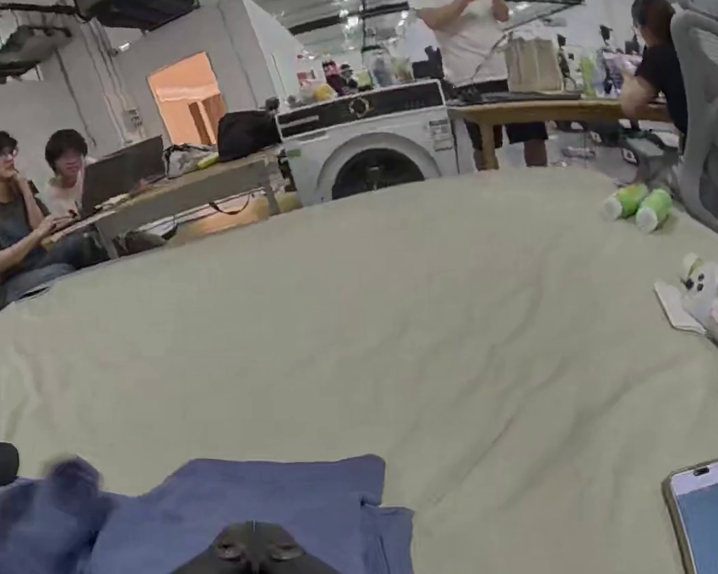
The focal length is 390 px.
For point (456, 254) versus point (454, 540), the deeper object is point (456, 254).
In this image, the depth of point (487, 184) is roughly 94.1 cm.
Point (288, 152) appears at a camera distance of 132.4 cm.
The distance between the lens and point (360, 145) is 131.8 cm.
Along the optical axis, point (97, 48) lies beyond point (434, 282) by 398.6 cm.
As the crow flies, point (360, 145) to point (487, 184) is 53.7 cm.
